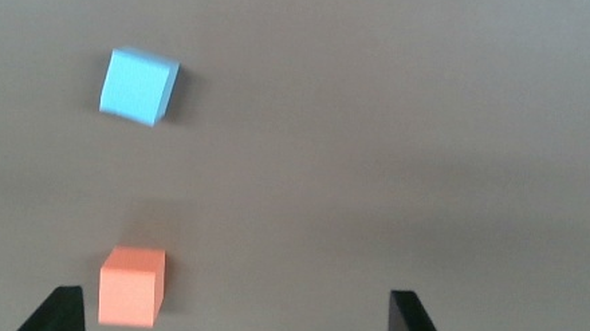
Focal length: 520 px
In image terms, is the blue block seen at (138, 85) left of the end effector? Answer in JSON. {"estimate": true}
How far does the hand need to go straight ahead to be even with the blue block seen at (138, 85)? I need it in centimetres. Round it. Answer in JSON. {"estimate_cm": 37}
